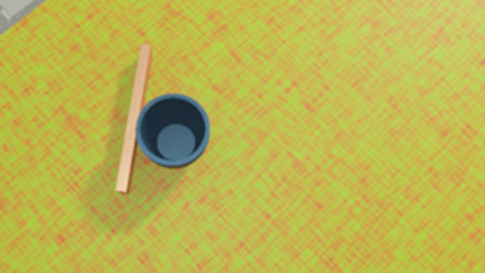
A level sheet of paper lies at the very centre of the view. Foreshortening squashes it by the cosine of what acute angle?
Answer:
~16°.
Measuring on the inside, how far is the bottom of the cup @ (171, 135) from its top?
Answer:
~2 in.
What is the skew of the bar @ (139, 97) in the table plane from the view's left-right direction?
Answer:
~84°.
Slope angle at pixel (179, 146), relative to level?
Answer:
~0°.
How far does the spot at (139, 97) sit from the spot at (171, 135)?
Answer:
~2 in.
